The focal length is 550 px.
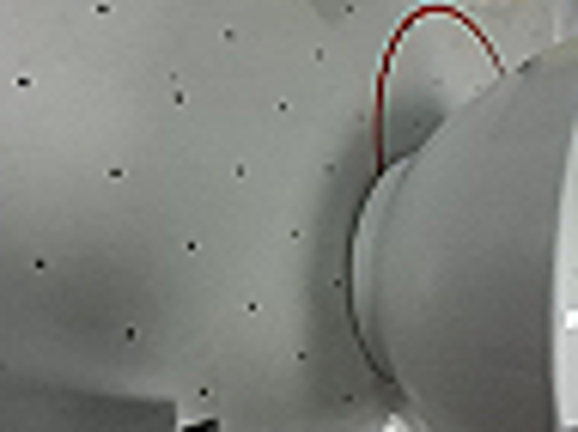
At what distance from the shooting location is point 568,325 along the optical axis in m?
0.202

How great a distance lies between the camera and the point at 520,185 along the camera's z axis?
11.3cm

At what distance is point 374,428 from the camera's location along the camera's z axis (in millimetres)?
181

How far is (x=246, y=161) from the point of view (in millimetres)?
149

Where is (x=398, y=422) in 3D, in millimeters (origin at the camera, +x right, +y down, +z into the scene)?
(38, 72, 190)

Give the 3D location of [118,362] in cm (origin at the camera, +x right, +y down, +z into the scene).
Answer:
(-3.7, 3.2, 12.1)

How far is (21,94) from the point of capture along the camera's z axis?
0.361ft

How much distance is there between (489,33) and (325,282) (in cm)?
16.1

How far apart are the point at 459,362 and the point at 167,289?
70 millimetres

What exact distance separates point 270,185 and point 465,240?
2.24 inches

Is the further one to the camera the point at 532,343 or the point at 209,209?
the point at 209,209

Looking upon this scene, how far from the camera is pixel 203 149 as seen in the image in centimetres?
14.0

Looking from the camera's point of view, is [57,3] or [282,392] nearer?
[57,3]

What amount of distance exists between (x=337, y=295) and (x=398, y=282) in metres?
0.032

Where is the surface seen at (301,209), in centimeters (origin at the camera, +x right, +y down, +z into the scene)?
(0.4, -0.2, 16.3)

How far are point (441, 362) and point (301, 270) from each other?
0.048 meters

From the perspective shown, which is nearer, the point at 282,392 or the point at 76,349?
the point at 76,349

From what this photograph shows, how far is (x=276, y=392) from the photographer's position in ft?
0.501

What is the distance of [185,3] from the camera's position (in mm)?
138

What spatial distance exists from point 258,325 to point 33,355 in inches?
2.29

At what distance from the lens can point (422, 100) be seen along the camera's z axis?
8.38 inches
